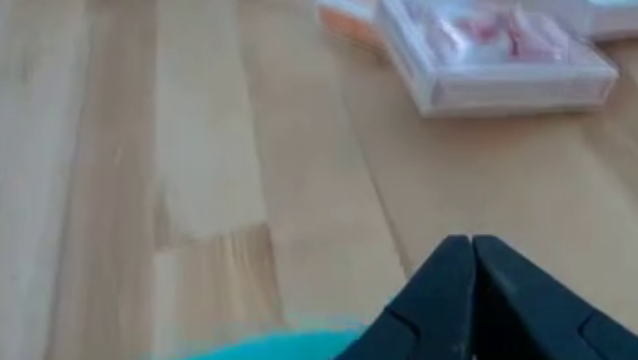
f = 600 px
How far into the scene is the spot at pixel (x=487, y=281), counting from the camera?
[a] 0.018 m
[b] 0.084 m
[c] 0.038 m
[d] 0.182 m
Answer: [b]
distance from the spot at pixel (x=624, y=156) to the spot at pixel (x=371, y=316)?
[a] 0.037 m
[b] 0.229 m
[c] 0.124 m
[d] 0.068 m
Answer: [c]
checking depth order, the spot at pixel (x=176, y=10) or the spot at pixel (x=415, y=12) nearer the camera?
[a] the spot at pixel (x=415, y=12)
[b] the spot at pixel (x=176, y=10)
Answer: [a]
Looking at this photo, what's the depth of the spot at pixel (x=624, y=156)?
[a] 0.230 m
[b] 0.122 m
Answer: [a]
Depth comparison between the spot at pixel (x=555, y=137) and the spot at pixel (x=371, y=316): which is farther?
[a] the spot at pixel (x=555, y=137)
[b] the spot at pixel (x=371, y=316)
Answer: [a]
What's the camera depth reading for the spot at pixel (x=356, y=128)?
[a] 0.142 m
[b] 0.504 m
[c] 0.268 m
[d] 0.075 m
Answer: [c]
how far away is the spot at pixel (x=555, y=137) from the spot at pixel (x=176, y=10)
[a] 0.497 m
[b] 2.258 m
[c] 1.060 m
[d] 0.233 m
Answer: [d]
